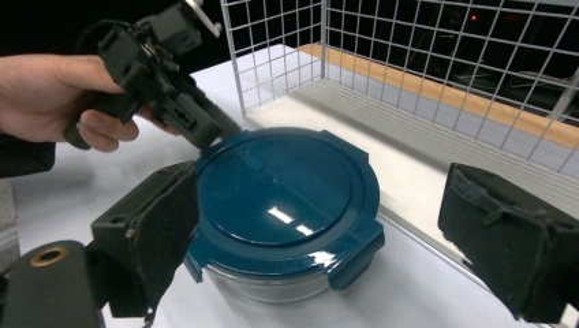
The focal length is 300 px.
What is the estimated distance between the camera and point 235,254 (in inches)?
6.81

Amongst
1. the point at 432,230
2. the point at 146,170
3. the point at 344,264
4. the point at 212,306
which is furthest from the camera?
the point at 146,170

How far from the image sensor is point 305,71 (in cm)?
51.0

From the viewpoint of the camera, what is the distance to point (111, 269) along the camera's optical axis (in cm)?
6.4

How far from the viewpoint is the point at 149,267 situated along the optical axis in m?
0.067

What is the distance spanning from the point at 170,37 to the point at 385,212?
24.6 centimetres

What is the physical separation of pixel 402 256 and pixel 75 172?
362mm

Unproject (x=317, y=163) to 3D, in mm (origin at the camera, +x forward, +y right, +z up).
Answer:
(232, 22, 0)

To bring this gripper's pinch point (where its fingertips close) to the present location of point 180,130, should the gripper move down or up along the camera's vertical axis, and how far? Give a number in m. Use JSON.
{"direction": "up", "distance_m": 0.031}

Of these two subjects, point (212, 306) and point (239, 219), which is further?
point (212, 306)

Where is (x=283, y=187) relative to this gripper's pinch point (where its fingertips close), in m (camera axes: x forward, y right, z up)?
(0.099, -0.013, -0.011)

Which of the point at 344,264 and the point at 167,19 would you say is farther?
the point at 167,19

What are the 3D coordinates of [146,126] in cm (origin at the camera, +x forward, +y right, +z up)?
(41.3, -19.8, 5.2)

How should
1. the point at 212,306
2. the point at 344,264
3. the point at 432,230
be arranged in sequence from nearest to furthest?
the point at 344,264
the point at 212,306
the point at 432,230

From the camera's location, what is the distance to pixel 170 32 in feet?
0.832

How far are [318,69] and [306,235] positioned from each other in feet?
1.289

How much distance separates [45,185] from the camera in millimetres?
329

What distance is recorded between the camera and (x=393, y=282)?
0.226 m

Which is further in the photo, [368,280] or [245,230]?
[368,280]

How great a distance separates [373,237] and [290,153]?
0.316ft

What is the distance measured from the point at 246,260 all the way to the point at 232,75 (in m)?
0.425

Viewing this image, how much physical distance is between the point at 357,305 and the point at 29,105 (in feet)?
0.995

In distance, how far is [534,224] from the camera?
0.063 metres

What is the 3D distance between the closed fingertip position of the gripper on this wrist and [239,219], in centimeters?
9.4

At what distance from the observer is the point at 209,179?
0.727 ft

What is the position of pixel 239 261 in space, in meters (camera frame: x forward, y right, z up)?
(0.169, -0.028, -0.056)

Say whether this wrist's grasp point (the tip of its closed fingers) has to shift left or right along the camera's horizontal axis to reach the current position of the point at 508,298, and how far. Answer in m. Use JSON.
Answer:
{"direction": "right", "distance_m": 0.044}
